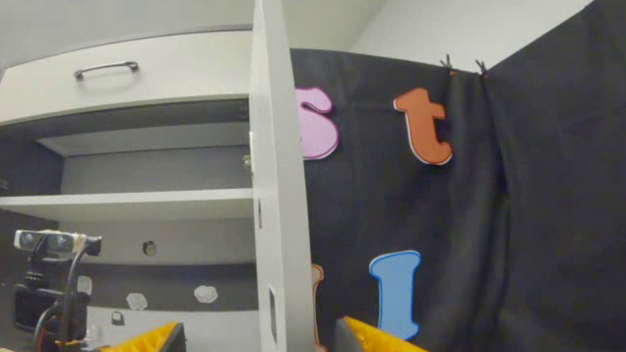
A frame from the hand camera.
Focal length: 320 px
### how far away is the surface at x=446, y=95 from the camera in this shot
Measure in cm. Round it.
96

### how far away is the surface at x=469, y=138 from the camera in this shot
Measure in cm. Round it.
90

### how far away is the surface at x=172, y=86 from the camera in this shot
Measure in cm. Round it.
42

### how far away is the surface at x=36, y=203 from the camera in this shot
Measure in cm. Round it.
36

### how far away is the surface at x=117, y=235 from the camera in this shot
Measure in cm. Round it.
60

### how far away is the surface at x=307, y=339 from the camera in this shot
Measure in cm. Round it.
13

